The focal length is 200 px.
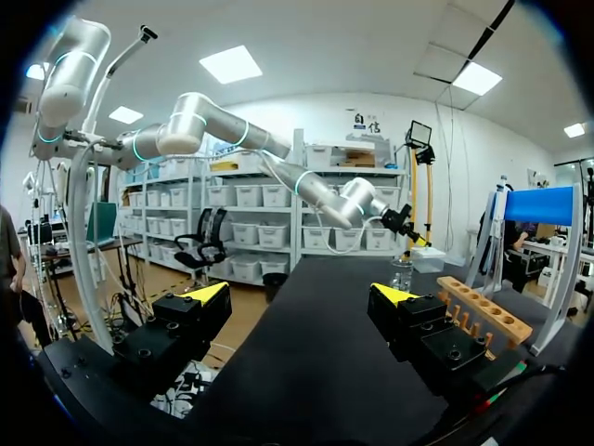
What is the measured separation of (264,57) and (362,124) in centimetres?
150.6

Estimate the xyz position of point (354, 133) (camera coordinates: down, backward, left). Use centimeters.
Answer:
(-109.4, -233.4, -69.5)

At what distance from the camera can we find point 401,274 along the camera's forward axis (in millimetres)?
410

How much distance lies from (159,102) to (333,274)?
3545 millimetres

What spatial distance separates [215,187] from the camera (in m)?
2.092

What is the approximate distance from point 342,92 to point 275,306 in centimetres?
283.7

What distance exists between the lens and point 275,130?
2.520 m

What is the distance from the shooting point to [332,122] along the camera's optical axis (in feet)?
7.802

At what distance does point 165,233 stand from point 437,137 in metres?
4.141

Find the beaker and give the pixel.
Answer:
(400,273)

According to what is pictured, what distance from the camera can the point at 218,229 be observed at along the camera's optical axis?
1.815 meters

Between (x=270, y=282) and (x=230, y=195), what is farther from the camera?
(x=230, y=195)

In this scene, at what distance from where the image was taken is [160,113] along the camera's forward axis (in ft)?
8.223

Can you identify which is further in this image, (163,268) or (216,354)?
(163,268)

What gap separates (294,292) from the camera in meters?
0.472

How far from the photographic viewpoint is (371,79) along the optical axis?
6.391 ft

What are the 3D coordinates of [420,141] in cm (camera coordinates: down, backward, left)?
(-74.4, -156.9, -118.6)

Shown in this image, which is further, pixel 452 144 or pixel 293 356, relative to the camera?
pixel 452 144

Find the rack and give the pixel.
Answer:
(491, 311)
